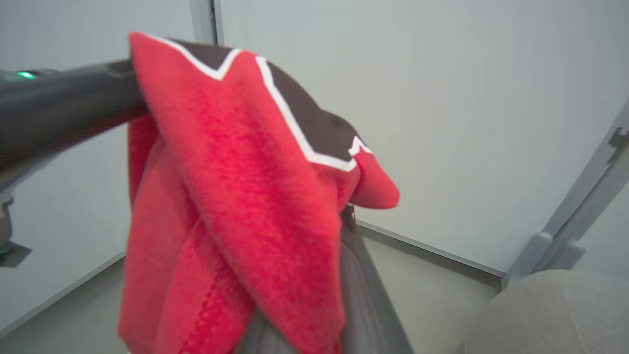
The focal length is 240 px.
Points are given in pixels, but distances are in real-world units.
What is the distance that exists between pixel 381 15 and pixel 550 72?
13.55 inches

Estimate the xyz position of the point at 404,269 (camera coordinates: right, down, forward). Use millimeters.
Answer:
(271, 280, 720)

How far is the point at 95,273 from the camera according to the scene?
579 millimetres

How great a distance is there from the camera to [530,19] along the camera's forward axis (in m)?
0.412

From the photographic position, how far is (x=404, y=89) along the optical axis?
55.9cm

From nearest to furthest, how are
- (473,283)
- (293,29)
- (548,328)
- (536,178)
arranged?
(548,328) < (536,178) < (293,29) < (473,283)

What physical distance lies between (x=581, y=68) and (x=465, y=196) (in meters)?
0.330

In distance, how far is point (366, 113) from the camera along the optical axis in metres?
0.625

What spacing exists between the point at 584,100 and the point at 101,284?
1.157 m

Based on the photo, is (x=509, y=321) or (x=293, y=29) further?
(x=293, y=29)

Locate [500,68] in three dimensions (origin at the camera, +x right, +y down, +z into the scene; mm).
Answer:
(369, -212, 463)

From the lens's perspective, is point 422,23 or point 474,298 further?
point 474,298

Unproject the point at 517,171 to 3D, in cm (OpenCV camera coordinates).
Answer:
(45.3, -1.0, 52.5)

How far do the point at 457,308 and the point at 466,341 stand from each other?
0.696 ft

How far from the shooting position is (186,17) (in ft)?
1.894

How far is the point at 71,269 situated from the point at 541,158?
3.499ft

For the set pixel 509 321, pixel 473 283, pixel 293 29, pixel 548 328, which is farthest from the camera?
pixel 473 283

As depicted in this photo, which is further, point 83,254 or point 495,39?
point 83,254

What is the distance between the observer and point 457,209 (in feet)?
2.047

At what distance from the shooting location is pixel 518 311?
33.4 centimetres

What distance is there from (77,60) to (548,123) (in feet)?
2.974

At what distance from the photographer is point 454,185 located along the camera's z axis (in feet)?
1.973

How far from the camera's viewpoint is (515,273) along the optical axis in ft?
1.994
